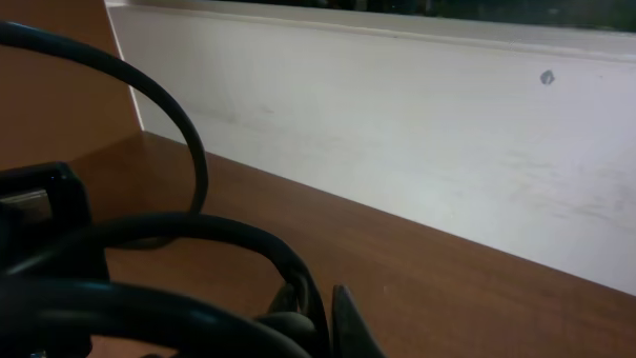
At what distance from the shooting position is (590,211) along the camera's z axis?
54.0 centimetres

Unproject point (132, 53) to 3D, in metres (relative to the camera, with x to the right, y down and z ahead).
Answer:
(-0.527, -0.358, 0.972)

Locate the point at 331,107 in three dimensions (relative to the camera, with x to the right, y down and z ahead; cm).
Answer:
(2.8, -14.7, 70.8)

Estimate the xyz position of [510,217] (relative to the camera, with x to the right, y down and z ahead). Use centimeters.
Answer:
(35.1, 7.0, 61.4)

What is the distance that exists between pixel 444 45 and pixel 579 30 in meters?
0.180

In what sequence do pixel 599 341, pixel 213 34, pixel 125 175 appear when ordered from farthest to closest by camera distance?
pixel 125 175 → pixel 213 34 → pixel 599 341

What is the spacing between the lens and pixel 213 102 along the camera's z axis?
0.887 meters

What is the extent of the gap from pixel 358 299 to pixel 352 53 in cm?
43.7

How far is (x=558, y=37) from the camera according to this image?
1.551ft

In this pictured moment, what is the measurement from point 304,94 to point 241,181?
28.5 centimetres

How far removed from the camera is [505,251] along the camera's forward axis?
65.0 centimetres

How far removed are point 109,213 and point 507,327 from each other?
80.8 centimetres

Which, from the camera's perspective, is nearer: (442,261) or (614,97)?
(614,97)

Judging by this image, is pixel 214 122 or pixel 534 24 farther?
pixel 214 122

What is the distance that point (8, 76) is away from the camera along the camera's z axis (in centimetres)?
79.5

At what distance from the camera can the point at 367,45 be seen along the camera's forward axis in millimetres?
608

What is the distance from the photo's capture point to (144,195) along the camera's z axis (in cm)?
81.9

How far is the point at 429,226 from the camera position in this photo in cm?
71.6

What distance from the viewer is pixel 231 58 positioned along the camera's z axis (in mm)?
789

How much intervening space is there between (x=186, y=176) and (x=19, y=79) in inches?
17.36

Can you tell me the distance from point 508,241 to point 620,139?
0.248 metres

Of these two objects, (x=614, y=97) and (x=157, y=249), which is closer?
(x=614, y=97)

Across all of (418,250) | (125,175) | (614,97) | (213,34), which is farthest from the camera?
(125,175)
